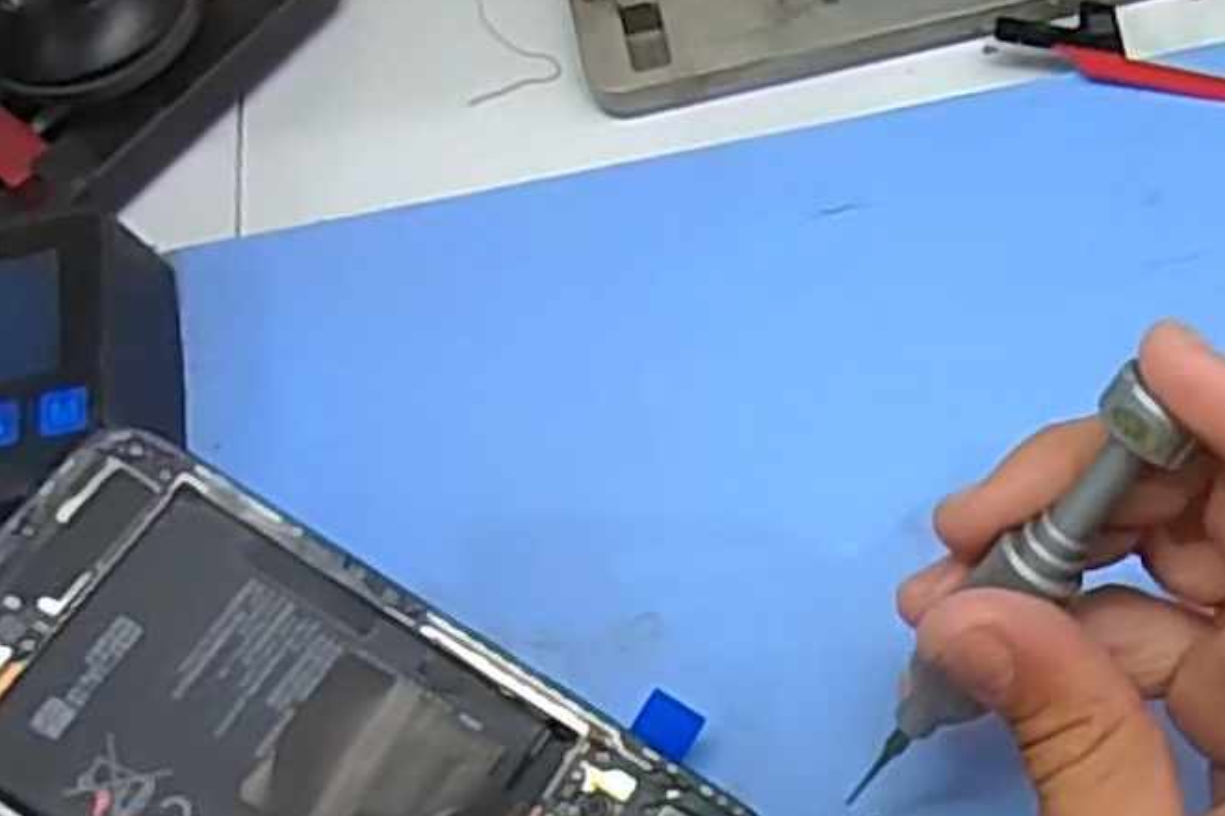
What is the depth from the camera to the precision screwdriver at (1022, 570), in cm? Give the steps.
Edge pixels: (1154, 396), (851, 803)
Physical size across the view ~ 9.1 cm
Size in the image = sqrt((1154 - 851)**2 + (803 - 396)**2) = 507 px
Focal length ~ 1370 px
Depth = focal length * physical size / size in the image = 1370 * 9.1 / 507 = 24.6 cm
